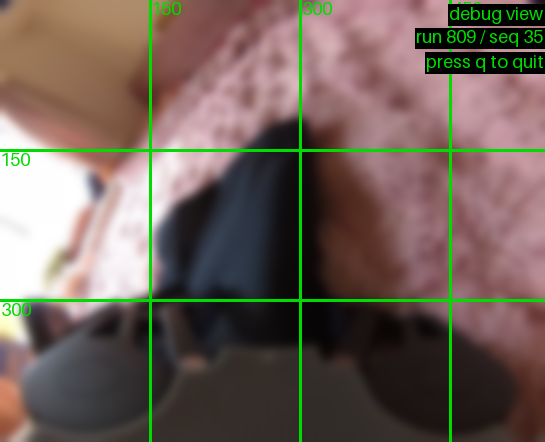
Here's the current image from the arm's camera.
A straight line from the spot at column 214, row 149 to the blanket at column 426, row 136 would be 302 mm long.
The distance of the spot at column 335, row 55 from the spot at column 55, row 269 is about 1825 mm.
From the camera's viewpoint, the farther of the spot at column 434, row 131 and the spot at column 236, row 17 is the spot at column 236, row 17.
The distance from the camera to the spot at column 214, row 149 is 354 mm.
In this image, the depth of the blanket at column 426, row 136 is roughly 105 mm.
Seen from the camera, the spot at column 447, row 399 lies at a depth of 36 mm.
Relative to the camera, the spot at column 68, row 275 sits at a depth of 1098 mm.
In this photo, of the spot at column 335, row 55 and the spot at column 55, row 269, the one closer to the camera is the spot at column 335, row 55.
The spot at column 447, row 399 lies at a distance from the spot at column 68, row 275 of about 1593 mm.
